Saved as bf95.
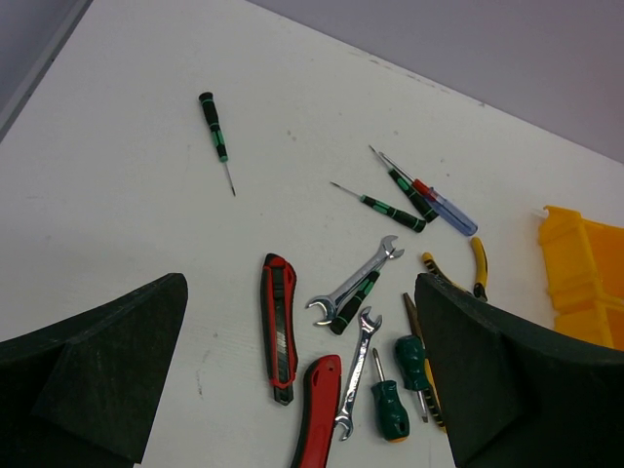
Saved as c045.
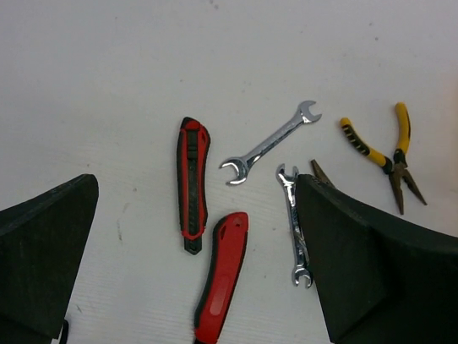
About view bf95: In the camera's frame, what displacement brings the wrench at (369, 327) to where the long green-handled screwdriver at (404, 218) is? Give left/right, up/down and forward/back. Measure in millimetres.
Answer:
Right: 59 millimetres; up: 132 millimetres; forward: 73 millimetres.
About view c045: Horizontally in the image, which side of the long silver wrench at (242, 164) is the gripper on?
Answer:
Left.
